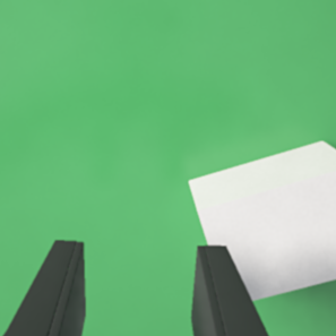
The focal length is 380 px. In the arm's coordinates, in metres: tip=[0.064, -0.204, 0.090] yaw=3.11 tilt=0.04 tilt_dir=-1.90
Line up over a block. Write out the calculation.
Block: pixel (288, 219)
Where the gripper would land: (140, 202)
Error right in the picture ~ 0.038 m
Error up in the picture ~ 0.006 m (measured in the arm's xy plane; from this camera angle, the point appears below the landing spot)
Picture right, in the arm's axes = (cos(yaw), sin(yaw)) = (cos(3.11), sin(3.11)) = (-1.000, 0.032)
Picture up, in the arm's axes = (-sin(yaw), cos(yaw)) = (-0.032, -1.000)
Move = error right * picture right + error up * picture up = 0.038 * (-1.000, 0.032) + 0.006 * (-0.032, -1.000) = (-0.038, -0.005) m
Target = tip + move = (0.064, -0.204) + (-0.038, -0.005) = (0.026, -0.209) m
Length of the move = sqrt((-0.038)**2 + (-0.005)**2) = 0.038 m
Already lined up (within 0.02 m)? 0.038 >= 0.02, so no
